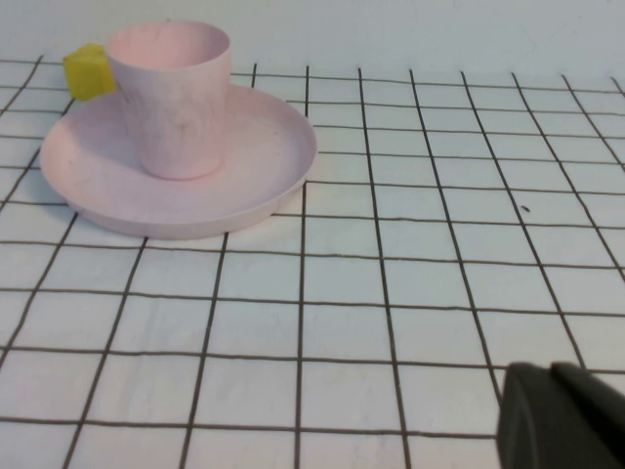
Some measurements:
- Tell me how far into the scene the yellow cube sits, measured from the camera.
- 49.6 cm
- Quick check: width of the cup?
- 6.4 cm
- What's the depth of the plate in this frame?
- 45.5 cm
- Report the longest visible dimension of the cup.
- 10.8 cm
- Range to the cup?
- 37.4 cm
